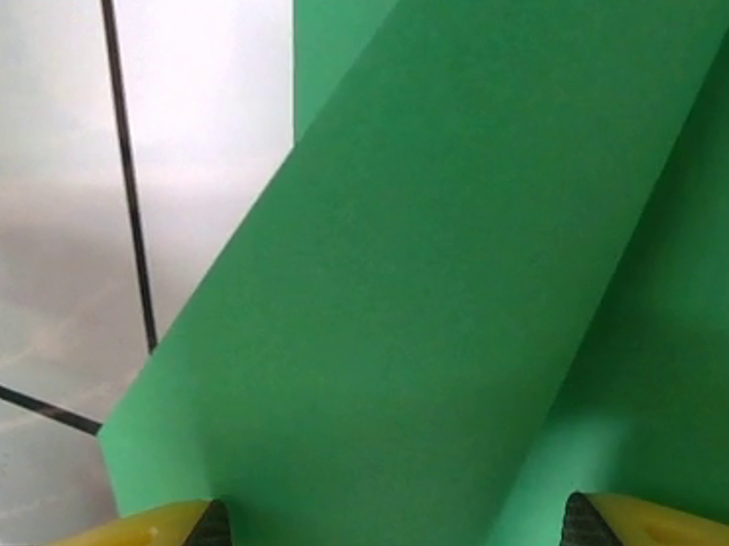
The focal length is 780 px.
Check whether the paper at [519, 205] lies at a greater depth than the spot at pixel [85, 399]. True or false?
false
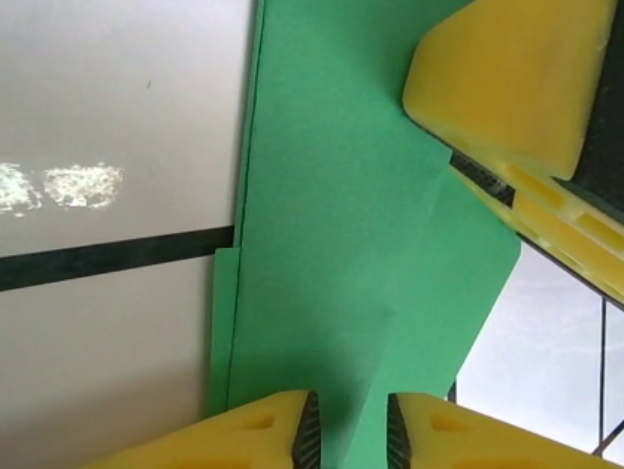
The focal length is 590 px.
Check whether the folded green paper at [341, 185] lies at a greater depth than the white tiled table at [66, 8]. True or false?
true
